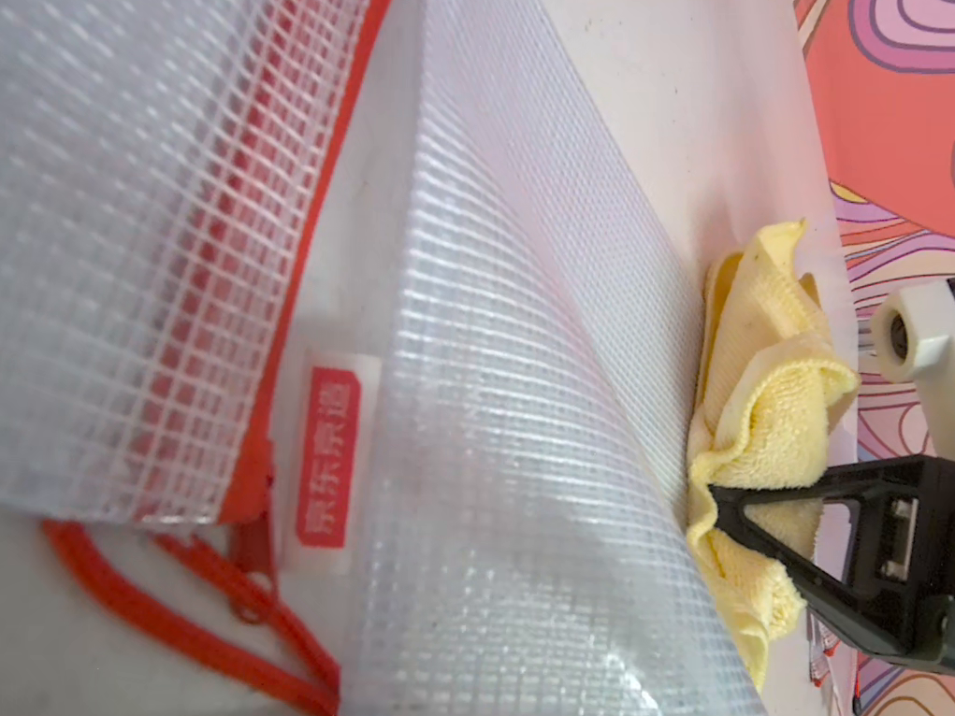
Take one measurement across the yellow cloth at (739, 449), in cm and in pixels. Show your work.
Real size ≈ 5.0 cm
Edges: (688, 442), (825, 462)
Size in the image = √((825 − 688)² + (462 − 442)²) = 138 px
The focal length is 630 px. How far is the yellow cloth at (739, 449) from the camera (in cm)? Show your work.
Depth = focal length × real size / size in the image = 630 × 5.0 / 138 = 22.8 cm
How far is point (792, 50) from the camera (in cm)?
46.3
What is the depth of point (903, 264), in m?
0.77
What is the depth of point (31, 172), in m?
0.07
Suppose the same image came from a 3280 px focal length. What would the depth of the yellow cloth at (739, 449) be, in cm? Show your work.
Depth = focal length × real size / size in the image = 3280 × 5.0 / 138 = 118.8 cm
